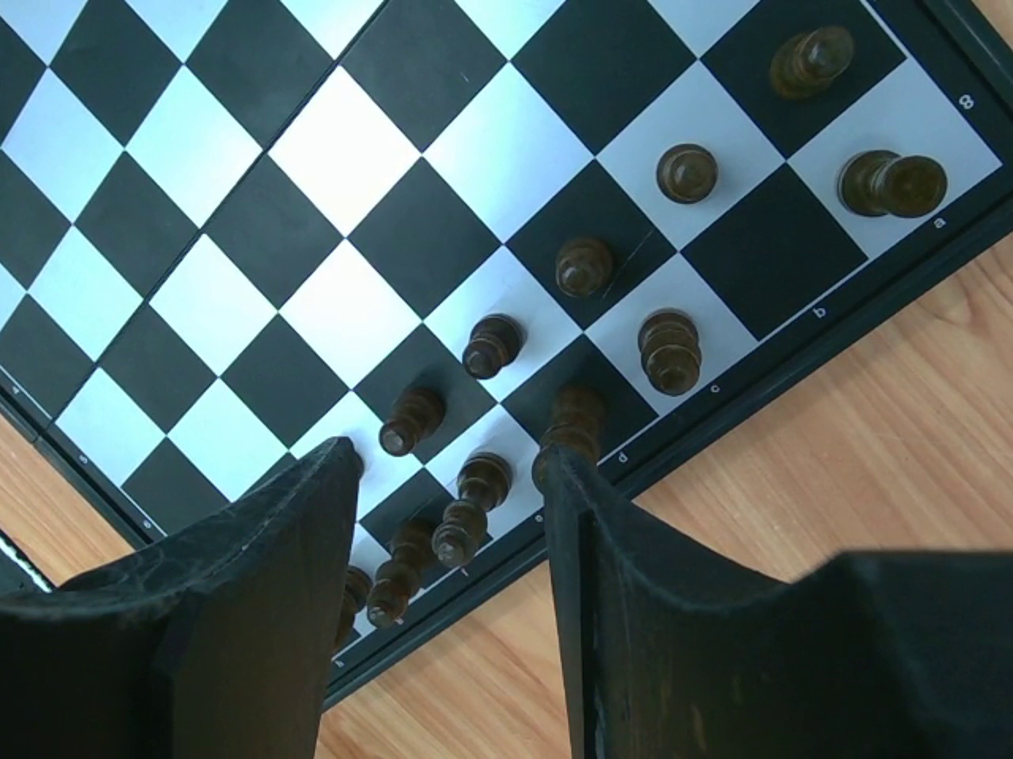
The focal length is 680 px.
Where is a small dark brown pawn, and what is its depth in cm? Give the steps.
Pixel: (893, 185)
Endpoints: (892, 213), (894, 153)
Apparent size = √((894 − 892)² + (213 − 153)²) = 60 px
Real size ≈ 1.3 cm
Depth = focal length × real size ÷ apparent size = 680 × 1.3 ÷ 60 = 14.7 cm
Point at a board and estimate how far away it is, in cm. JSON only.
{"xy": [273, 182], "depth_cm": 21.2}
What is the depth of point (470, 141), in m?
0.195
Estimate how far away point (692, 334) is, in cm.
18.8
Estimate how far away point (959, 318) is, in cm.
19.9
